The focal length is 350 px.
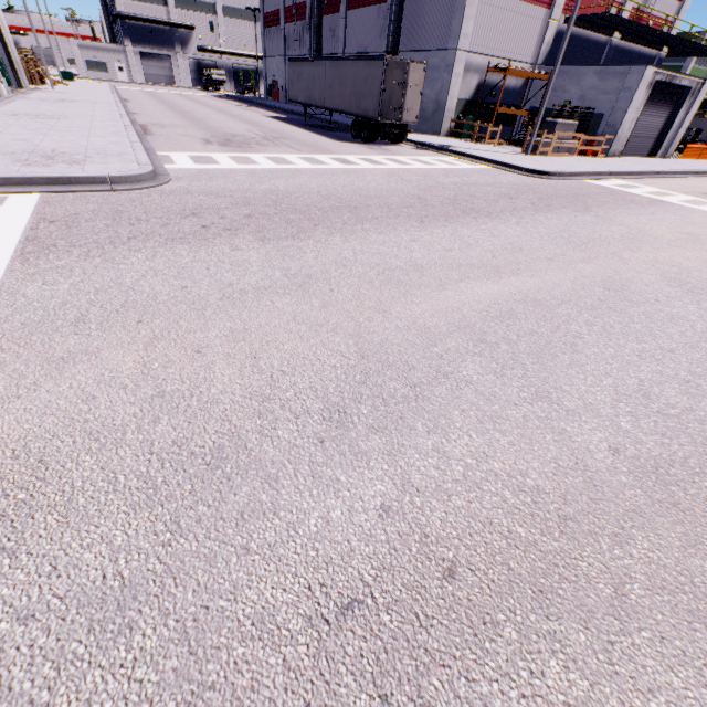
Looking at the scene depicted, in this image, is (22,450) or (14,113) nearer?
(22,450)

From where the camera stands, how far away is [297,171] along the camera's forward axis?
1229cm

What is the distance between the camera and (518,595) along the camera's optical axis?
2.20 m

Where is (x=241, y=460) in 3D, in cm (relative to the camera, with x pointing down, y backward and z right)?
(85, -281, -89)

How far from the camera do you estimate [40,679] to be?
1.72 m

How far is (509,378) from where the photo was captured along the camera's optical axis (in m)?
3.96

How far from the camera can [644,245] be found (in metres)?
8.68

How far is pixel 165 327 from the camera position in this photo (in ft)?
13.7

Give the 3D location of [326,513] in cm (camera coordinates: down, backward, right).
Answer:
(114, -252, -19)

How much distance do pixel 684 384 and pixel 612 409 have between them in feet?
4.20

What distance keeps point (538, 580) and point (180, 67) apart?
295 ft

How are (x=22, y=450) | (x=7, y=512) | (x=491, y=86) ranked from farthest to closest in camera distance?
(x=491, y=86)
(x=22, y=450)
(x=7, y=512)

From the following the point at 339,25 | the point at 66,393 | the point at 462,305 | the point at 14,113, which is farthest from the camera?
the point at 339,25

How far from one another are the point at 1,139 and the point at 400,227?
504 inches

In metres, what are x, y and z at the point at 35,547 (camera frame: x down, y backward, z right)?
(1.20, -2.18, -1.96)

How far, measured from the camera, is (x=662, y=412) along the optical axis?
3717mm

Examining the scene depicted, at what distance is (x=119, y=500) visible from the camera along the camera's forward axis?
246cm

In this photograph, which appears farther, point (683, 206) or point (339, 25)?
point (339, 25)

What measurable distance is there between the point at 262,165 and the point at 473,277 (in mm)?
10058

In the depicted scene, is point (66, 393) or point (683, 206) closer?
point (66, 393)

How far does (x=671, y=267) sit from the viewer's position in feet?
24.6

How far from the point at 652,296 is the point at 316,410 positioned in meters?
6.45

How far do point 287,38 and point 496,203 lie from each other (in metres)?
48.5
